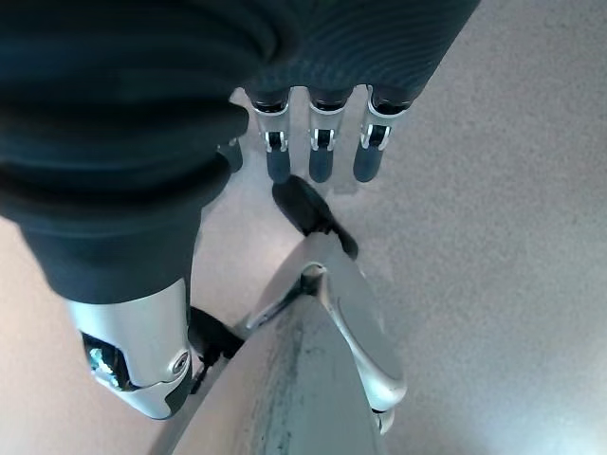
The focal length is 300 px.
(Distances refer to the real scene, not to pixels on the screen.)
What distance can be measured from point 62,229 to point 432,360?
0.624 m

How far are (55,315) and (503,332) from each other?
89.0cm

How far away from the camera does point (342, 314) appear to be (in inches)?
7.48

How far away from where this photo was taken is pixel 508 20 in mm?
450

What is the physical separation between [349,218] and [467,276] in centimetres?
22.4

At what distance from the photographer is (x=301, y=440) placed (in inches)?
3.77

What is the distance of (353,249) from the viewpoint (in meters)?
0.530

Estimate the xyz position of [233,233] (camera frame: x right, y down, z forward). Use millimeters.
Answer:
(-106, -16, 564)

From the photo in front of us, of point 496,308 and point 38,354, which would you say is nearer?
point 496,308

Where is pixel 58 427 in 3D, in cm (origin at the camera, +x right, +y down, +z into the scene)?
(-54.4, 43.7, 70.2)

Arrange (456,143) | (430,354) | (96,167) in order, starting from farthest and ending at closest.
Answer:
1. (430,354)
2. (456,143)
3. (96,167)

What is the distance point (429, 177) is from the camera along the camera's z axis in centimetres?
50.2

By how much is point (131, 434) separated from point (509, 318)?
0.809 m

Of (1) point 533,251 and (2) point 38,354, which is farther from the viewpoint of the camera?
(2) point 38,354

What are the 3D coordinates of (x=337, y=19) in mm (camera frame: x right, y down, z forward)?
(10, -49, 67)

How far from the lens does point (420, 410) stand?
0.576m

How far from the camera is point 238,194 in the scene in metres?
0.552

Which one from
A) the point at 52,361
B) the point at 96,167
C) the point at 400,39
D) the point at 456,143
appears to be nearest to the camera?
the point at 96,167

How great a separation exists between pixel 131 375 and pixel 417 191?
0.510 m

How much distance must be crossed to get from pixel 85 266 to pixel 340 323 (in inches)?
5.71

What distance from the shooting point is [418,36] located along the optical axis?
0.075 metres

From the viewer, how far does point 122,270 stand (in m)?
0.071

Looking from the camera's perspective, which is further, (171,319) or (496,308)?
(496,308)
